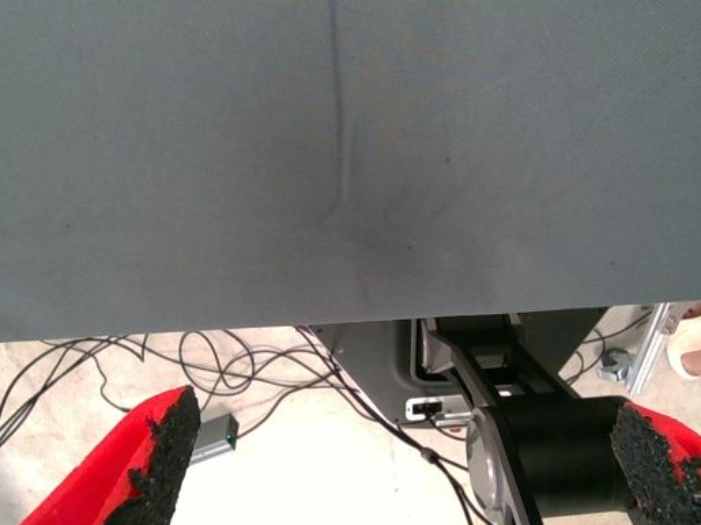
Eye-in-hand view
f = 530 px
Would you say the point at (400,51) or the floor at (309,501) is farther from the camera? The floor at (309,501) sits farther back.
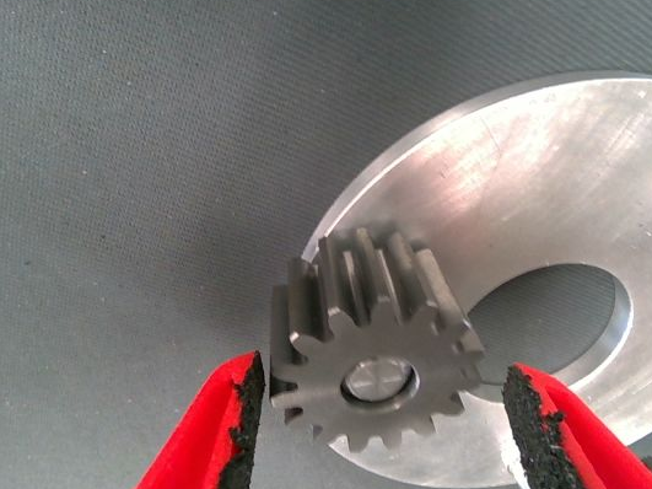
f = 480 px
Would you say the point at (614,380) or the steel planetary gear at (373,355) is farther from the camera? The point at (614,380) sits farther back.
